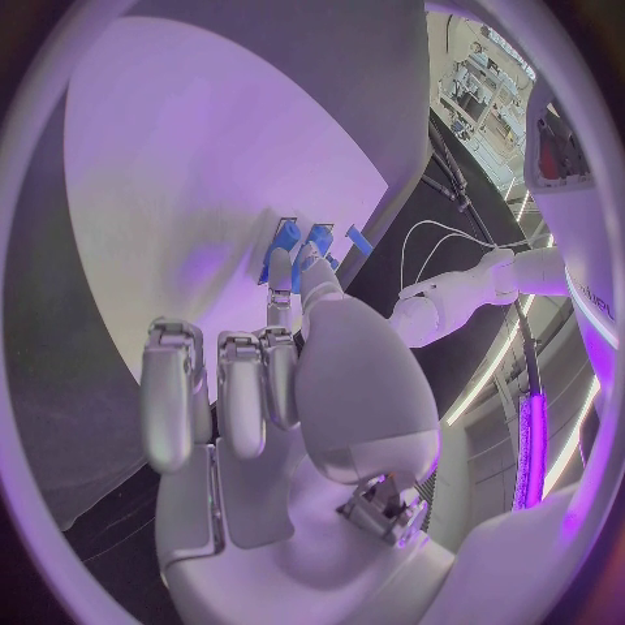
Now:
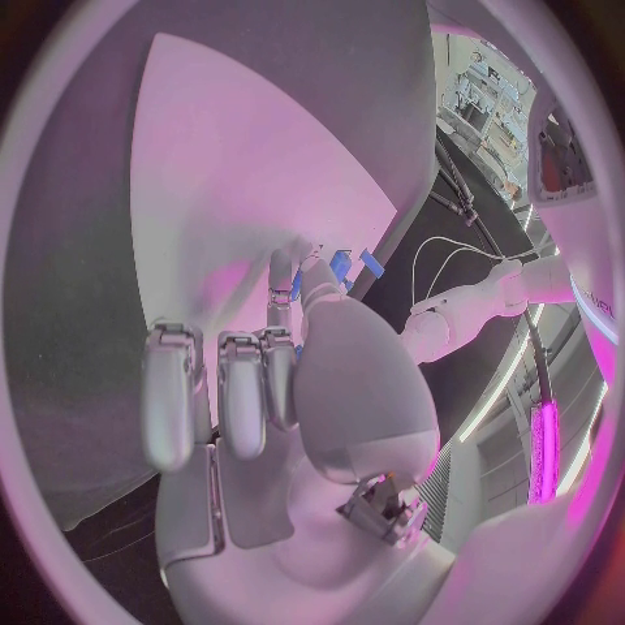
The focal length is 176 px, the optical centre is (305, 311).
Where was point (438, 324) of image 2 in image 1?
[427, 310]
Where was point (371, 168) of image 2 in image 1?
[361, 139]
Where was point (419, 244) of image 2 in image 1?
[410, 226]
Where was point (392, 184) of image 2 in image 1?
[383, 160]
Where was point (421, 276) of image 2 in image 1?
[410, 260]
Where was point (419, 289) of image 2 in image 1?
[409, 273]
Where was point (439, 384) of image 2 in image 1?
[426, 368]
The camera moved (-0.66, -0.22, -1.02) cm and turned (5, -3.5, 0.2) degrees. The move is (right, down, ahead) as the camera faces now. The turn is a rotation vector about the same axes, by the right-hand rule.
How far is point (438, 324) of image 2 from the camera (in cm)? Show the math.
In image 1: (427, 310)
Lens distortion: too large to triangulate
Estimated depth ≈ 28.9 cm
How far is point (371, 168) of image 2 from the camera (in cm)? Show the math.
In image 1: (361, 139)
Lens distortion: too large to triangulate
Estimated depth ≈ 14.6 cm
